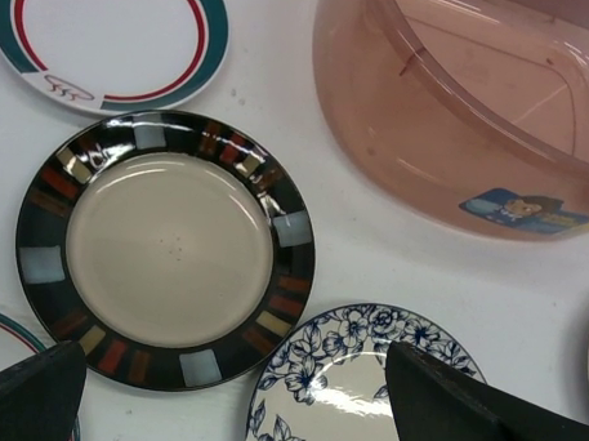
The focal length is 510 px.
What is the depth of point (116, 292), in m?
0.376
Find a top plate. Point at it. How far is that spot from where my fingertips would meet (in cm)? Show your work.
Where the fingertips would meet: at (233, 352), depth ≈ 14.9 cm
Top plate: at (154, 35), depth ≈ 44.8 cm
Ahead = object depth - fingertip depth = 44.8 - 14.9 = 29.9 cm
Right of the fingertips ≈ -8.3 cm
Down from the fingertips ≈ -25.1 cm
Total distance = √(ahead² + right² + down²) = √(29.9² + (-8.3)² + (-25.1)²) = 39.9 cm
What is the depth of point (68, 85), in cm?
41.3
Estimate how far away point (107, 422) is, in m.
0.354
